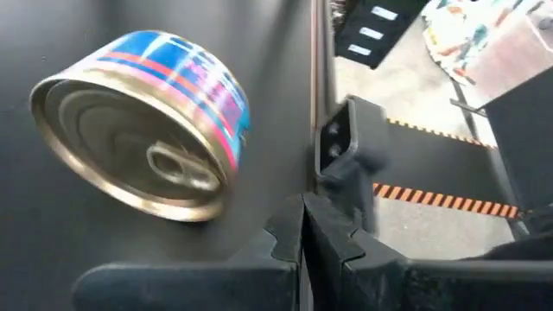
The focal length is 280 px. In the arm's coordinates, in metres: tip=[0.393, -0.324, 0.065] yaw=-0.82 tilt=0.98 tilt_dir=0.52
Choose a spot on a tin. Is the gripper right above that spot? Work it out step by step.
Tin: at (149, 76)
Where the gripper would land: (258, 252)
Gap right in the picture ~ -0.064 m
Gap up in the picture ~ 0.031 m
Picture right, in the arm's axes = (cos(yaw), sin(yaw)) = (cos(-0.82), sin(-0.82)) = (0.682, -0.731)
Picture up, in the arm's axes = (-sin(yaw), cos(yaw)) = (0.731, 0.682)
Move = gap right * picture right + gap up * picture up = -0.064 * (0.682, -0.731) + 0.031 * (0.731, 0.682) = (-0.021, 0.068) m
Target = tip + move = (0.393, -0.324) + (-0.021, 0.068) = (0.372, -0.256) m
Distance to move = sqrt((-0.021)**2 + 0.068**2) = 0.071 m
Lined up (within 0.02 m)? 0.071 >= 0.02, so no
